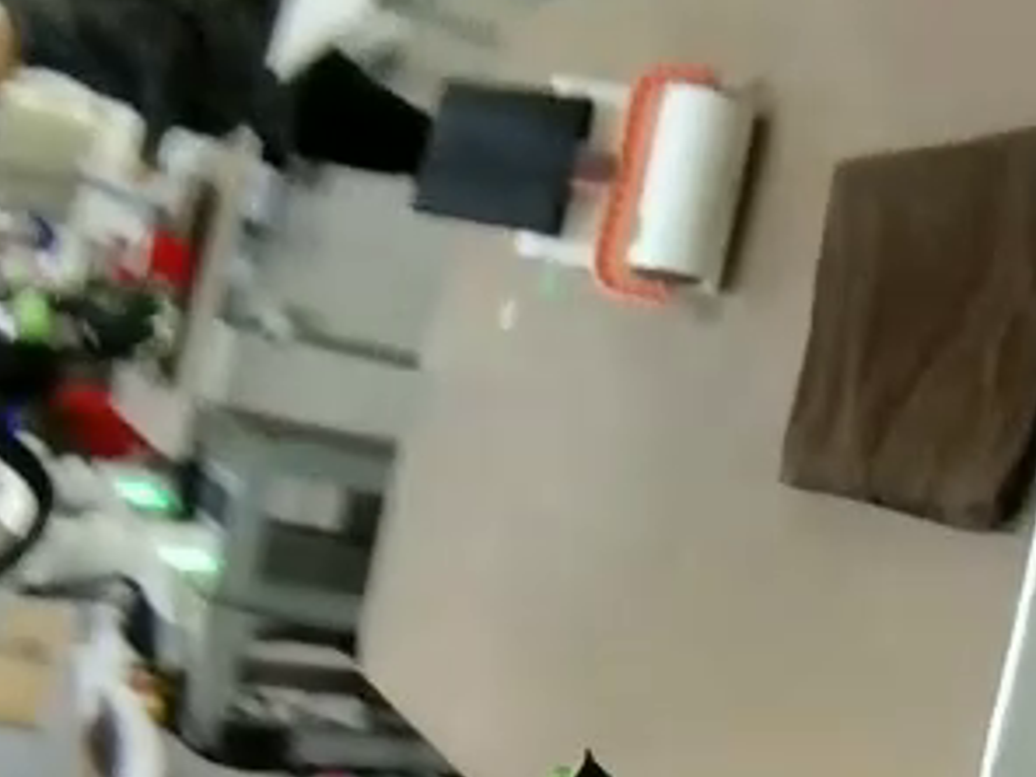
In terms of distance to the camera, which is greater: the cloth at (950, 246) or the white roll?
[a] the white roll [b] the cloth
Answer:
a
Measure how far the white roll at (701, 134) and the cloth at (950, 246) are from each other.
[a] 34cm [b] 19cm
Answer:
b
